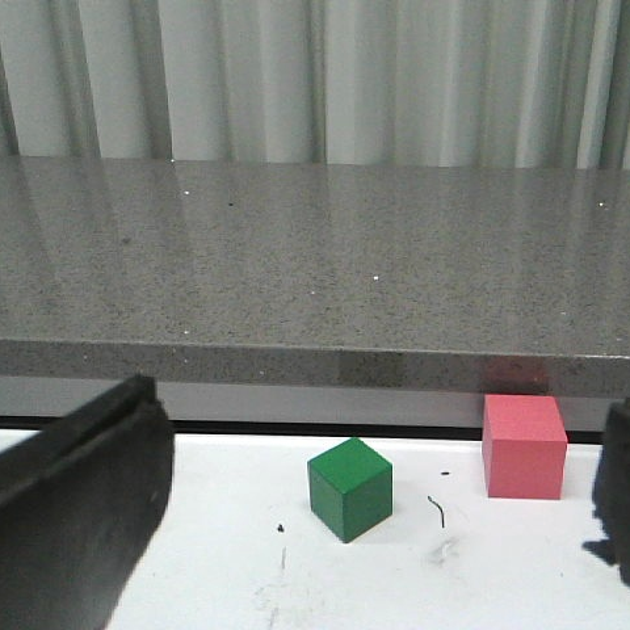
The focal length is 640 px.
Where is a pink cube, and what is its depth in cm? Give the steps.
Pixel: (525, 442)
Edge pixels: (524, 395), (524, 498)
Apparent span = 498 − 395 = 103 px
Real span ≈ 8.3 cm
Distance from the camera = focal length × real span ÷ apparent span = 640 × 8.3 ÷ 103 = 51.6 cm
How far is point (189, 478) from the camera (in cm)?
55.2
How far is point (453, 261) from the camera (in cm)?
74.4
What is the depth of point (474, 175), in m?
1.08
